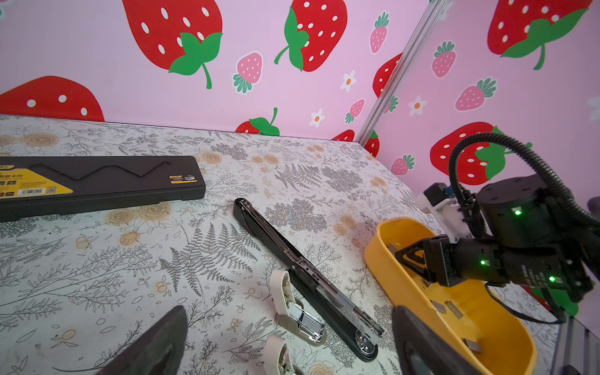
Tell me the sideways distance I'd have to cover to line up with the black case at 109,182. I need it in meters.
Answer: Roughly 0.255 m to the left.
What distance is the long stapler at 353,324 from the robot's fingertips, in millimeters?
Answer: Distance is 241 mm.
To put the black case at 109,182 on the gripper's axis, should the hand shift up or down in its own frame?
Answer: Shift down.
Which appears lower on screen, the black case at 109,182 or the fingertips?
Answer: The fingertips are lower in the frame.
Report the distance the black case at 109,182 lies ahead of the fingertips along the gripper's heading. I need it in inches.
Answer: Roughly 8.5 in ahead of the tips.
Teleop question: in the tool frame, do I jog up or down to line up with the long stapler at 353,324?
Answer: You'd move down.
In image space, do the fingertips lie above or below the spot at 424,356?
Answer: The fingertips appear above the spot at 424,356 in the shot.
